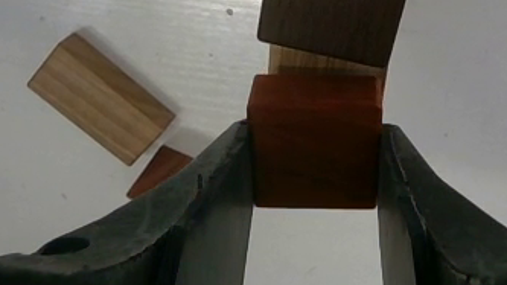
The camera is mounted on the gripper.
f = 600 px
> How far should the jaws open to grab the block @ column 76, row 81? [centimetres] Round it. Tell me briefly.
The block @ column 76, row 81 measures 3 cm across.
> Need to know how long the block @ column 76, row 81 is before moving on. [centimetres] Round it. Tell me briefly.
Judging from the image, the block @ column 76, row 81 is about 6 cm long.
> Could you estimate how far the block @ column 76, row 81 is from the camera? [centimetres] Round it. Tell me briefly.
The distance from the camera to the block @ column 76, row 81 is 27 cm.
